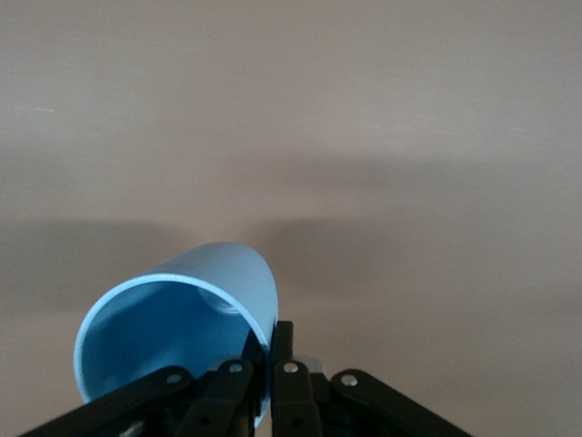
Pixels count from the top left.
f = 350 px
[request] Tell me how far into the scene the cup located at (177, 333) sits, measured from the camera.
[reply] 7.4 inches
[request] distance camera the spot at pixel (546, 306)
[reply] 16.6 inches
[request] What is the depth value of the spot at pixel (510, 45)?
[reply] 13.4 inches
[request] Is the spot at pixel (489, 157) less than 9.3 inches from the camera?
[reply] no
[request] Quick one: depth of the spot at pixel (286, 112)?
[reply] 12.2 inches
[request] Which is more close to camera, the spot at pixel (185, 290) or the spot at pixel (85, 48)?
[reply] the spot at pixel (185, 290)
[request] How far is the spot at pixel (510, 45) from the cup located at (177, 333)?
[reply] 15.3 inches
